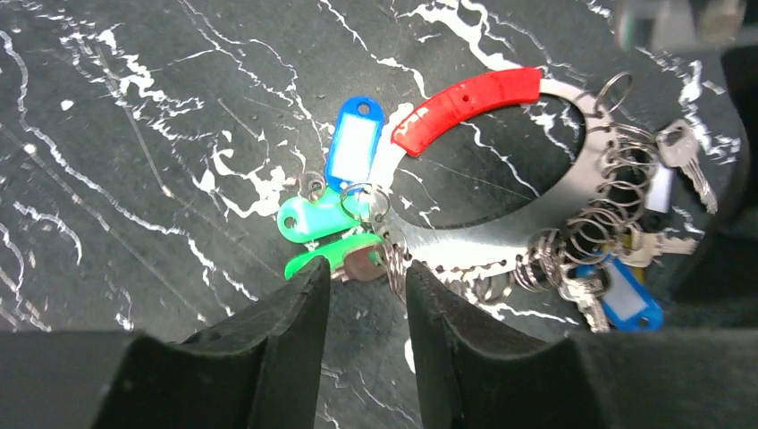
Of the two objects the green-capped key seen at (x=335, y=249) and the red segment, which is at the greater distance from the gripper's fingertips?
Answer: red segment
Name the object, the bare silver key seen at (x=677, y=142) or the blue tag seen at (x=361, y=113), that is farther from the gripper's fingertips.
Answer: bare silver key
